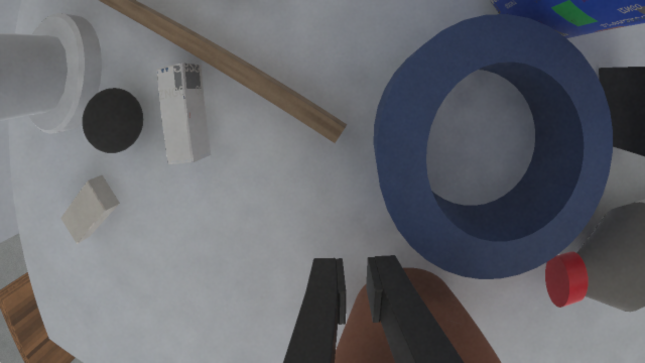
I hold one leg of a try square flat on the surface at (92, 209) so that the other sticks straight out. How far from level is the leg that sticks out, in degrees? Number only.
90

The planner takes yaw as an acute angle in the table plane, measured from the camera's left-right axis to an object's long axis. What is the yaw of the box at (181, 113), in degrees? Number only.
85

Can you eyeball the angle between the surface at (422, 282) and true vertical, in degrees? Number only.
10

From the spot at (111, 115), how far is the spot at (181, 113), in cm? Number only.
4.3

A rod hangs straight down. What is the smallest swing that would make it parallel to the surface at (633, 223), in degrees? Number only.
13

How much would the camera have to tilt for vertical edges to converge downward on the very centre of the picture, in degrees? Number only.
17

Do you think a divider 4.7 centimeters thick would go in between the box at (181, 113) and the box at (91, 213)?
Yes.

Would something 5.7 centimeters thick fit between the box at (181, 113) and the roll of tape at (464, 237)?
Yes.

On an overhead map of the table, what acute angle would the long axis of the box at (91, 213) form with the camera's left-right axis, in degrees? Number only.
35

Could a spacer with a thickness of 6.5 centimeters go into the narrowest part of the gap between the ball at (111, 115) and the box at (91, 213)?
No.

